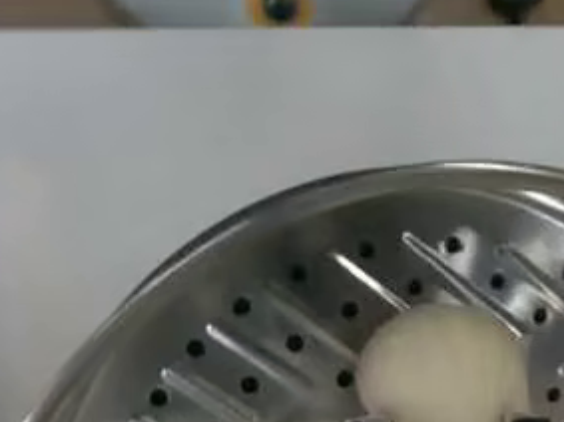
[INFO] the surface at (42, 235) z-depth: 0.397 meters.
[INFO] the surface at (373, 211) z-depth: 0.256 meters.
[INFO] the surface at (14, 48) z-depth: 0.396 meters.
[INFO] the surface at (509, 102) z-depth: 0.412 meters.
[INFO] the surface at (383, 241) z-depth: 0.257 meters.
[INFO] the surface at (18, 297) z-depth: 0.396 meters.
